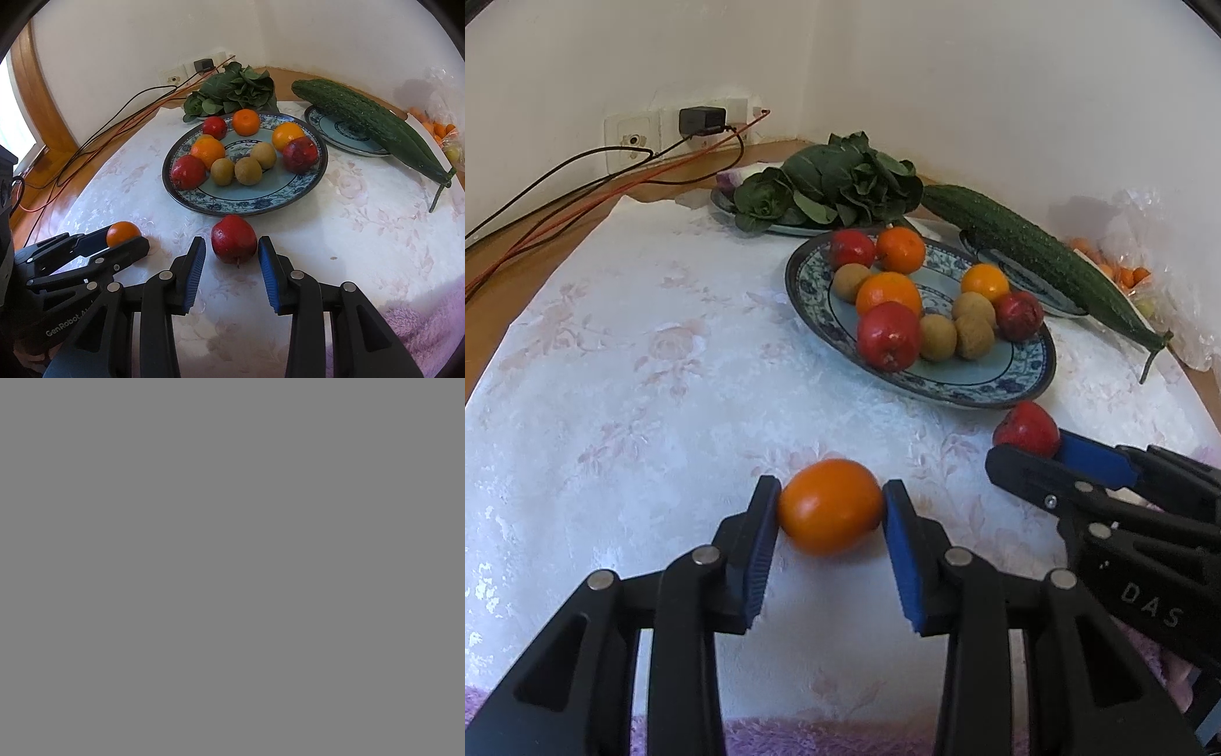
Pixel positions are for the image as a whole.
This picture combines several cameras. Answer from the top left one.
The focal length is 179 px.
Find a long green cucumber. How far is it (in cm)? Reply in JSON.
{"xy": [375, 122], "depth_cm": 13.8}
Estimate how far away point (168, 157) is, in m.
0.20
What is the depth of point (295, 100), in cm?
30.0
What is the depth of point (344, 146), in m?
0.17
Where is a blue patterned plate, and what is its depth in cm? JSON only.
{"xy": [247, 200], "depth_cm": 15.1}
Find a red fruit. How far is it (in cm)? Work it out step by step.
Position in the image: (234, 238)
Edge pixels: (218, 222), (248, 259)
Size in pixels = √((248 - 218)² + (259 - 222)²) = 48 px
Real size ≈ 3.1 cm
Distance = focal length · real size / size in pixels = 179 · 3.1 / 48 = 11.6 cm
